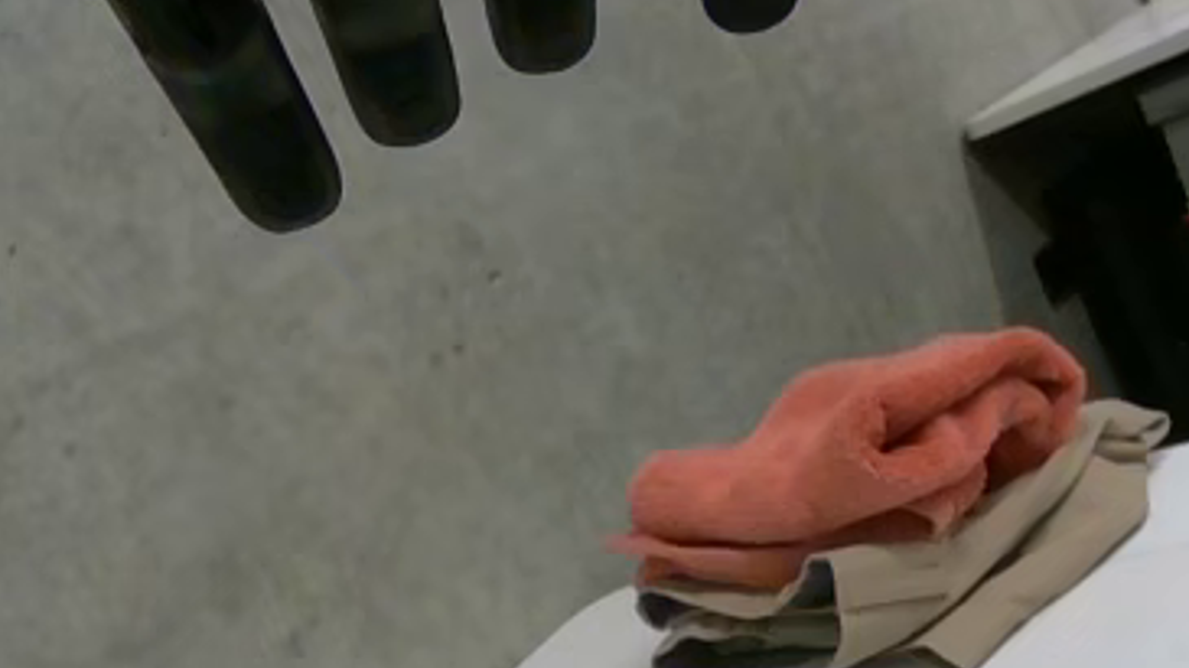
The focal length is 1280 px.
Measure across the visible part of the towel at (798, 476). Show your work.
Actual span ≈ 23.7 cm
Opposite edges: (633, 528), (1081, 390)
Span in pixels = √((1081 − 633)² + (528 − 390)²) = 469 px
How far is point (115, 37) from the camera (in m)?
0.744
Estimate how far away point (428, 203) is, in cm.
91.7
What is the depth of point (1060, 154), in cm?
190.9
